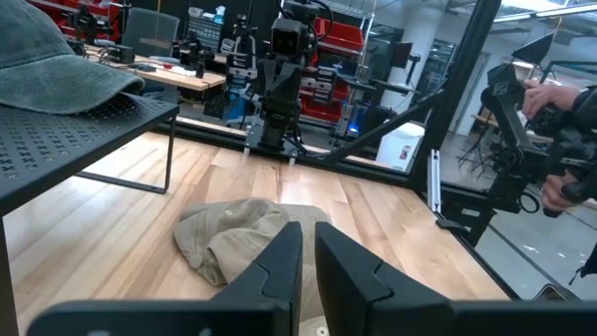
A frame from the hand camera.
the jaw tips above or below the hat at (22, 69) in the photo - Below.
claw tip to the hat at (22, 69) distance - 36.7 cm.
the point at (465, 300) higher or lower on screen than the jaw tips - Lower.
